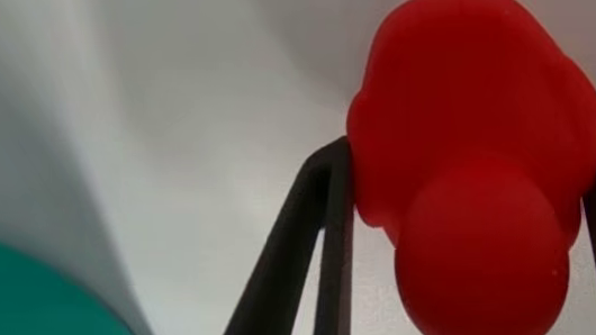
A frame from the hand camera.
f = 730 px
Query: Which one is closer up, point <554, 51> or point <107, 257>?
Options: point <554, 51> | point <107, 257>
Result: point <554, 51>
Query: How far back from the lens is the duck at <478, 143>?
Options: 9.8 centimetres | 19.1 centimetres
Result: 9.8 centimetres
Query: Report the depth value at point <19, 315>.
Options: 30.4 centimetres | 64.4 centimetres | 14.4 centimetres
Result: 14.4 centimetres
